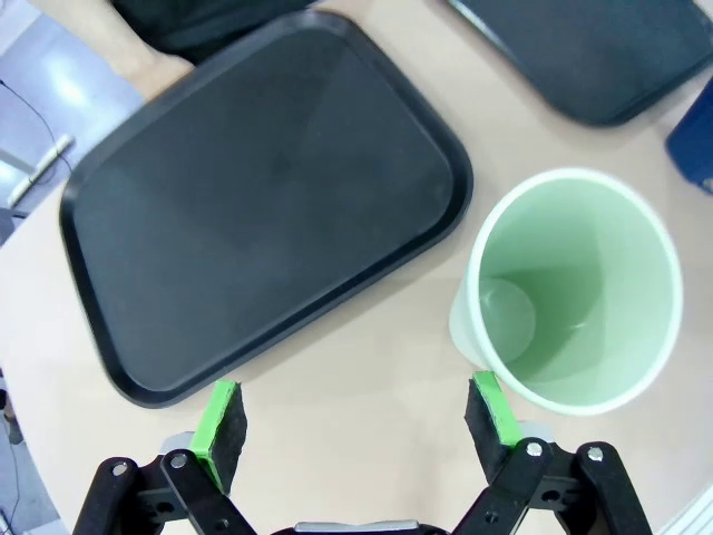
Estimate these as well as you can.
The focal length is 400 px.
Input: How far is the black rectangular plastic tray located at (269, 201) to the tan table located at (368, 347)? Answer in inches. No need to be exact. Format: JSON
Output: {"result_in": 5}
Input: What's the camera depth reading for the tan table located at (368, 347)? Answer in inches. No need to be exact. Format: JSON
Output: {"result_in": 11}
Input: The tall pale green plain tumbler located at (568, 290) is how far from the camera? Answer in inches. No need to be exact. Format: JSON
Output: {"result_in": 8}
Input: What's the 3D distance the point at (320, 134) to the tall pale green plain tumbler located at (568, 290)? Answer in inches. No need to be exact. Format: JSON
Output: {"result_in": 9}
Input: please estimate depth for the black rectangular plastic tray located at (269, 201)
Answer in inches. No need to be exact. Format: JSON
Output: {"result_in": 12}
